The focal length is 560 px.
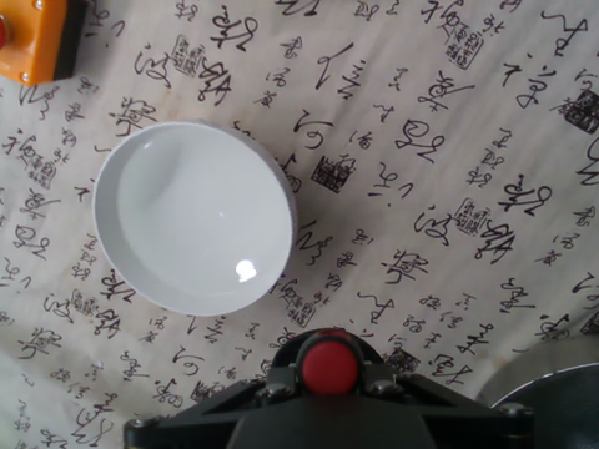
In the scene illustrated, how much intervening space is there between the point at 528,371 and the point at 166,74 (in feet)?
1.410

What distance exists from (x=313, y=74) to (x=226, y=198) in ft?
0.477

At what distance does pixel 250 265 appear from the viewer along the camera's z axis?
0.554m

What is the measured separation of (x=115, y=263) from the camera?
1.788ft

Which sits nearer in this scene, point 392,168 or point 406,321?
point 392,168

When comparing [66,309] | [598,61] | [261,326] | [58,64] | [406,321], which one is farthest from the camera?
[66,309]

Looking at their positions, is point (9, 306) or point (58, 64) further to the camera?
point (9, 306)

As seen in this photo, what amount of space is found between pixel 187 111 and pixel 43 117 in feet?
0.505

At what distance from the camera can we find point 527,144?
1.617 feet

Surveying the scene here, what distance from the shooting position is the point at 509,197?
512 mm

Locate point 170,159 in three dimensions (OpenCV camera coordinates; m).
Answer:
(-0.120, -0.061, 0.538)

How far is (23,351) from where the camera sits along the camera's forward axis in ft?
2.292

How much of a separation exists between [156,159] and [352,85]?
0.193 m

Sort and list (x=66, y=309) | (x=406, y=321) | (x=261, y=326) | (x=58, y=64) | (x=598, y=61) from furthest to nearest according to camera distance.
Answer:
(x=66, y=309)
(x=261, y=326)
(x=406, y=321)
(x=58, y=64)
(x=598, y=61)

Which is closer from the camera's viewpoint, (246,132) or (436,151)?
(436,151)

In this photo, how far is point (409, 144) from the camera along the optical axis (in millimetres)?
517

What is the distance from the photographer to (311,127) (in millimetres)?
531

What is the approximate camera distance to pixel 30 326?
2.256 ft

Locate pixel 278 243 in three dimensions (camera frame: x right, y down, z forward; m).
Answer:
(-0.019, 0.018, 0.534)

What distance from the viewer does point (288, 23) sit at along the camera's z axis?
1.648ft

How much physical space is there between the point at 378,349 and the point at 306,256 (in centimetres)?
13.0

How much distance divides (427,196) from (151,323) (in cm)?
34.1

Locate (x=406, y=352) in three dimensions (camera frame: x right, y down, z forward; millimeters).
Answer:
(113, 136, 593)
